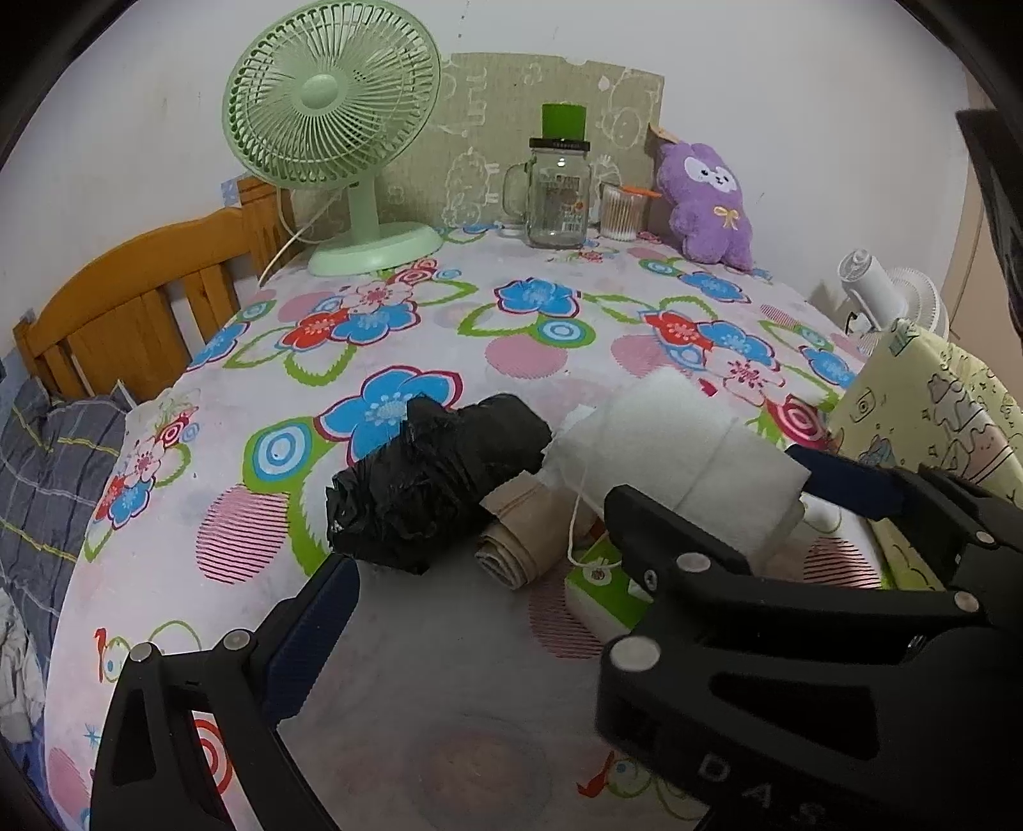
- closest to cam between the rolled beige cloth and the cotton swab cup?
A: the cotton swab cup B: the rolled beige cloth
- B
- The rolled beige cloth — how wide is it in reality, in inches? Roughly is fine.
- 1 inch
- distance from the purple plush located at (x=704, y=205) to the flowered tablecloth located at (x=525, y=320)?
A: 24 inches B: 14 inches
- B
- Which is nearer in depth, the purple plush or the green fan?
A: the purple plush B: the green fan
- B
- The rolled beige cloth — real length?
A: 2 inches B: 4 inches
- A
